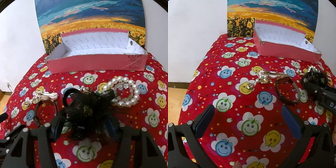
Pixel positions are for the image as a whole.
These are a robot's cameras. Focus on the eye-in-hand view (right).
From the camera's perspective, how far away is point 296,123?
6.8cm

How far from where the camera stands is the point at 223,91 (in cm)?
14.6

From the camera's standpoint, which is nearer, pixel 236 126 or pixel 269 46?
pixel 236 126

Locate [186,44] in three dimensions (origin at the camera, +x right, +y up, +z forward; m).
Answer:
(-0.431, 0.267, 0.346)

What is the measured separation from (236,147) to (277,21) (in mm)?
460

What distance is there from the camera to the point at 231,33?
0.316 metres

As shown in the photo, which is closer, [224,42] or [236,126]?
[236,126]

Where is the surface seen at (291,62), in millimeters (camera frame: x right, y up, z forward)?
(130, 70, 228)

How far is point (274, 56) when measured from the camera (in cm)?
23.0

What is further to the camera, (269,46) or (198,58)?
(198,58)

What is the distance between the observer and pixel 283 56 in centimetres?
22.8

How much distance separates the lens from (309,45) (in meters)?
0.295

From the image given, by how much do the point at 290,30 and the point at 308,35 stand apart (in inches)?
5.87

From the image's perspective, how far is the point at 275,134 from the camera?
104mm

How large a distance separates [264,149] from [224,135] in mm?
64

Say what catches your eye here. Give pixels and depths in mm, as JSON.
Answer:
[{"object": "brown-strapped watch", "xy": [286, 90], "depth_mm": 160}, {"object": "small gold brooch", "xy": [250, 85], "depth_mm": 158}, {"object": "gold hair clip", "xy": [271, 73], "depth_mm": 175}]

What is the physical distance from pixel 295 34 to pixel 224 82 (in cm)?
40.2

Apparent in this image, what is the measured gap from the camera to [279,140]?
0.098 meters
